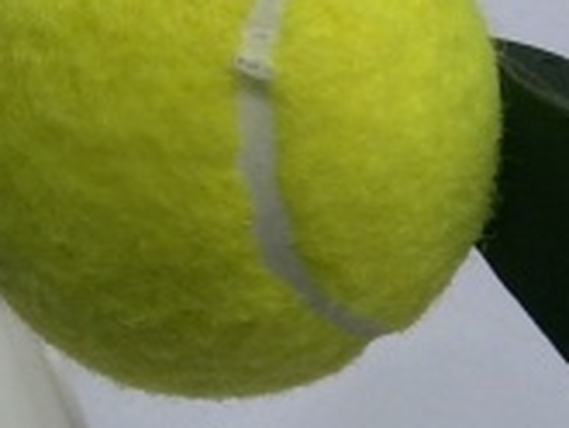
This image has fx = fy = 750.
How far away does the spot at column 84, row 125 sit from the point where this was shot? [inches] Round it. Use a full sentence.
From the lens, the spot at column 84, row 125 is about 3 inches away.

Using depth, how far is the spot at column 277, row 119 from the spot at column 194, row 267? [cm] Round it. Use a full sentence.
The real-world distance between the spot at column 277, row 119 and the spot at column 194, row 267 is approximately 2 centimetres.

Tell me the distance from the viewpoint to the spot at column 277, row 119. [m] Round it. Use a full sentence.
The z-distance from the camera to the spot at column 277, row 119 is 0.07 metres.

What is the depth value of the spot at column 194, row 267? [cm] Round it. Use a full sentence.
Seen from the camera, the spot at column 194, row 267 lies at a depth of 8 centimetres.

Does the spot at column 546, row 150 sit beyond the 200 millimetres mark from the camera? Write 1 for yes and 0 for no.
0

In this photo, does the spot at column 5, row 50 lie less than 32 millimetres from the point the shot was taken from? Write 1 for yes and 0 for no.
0

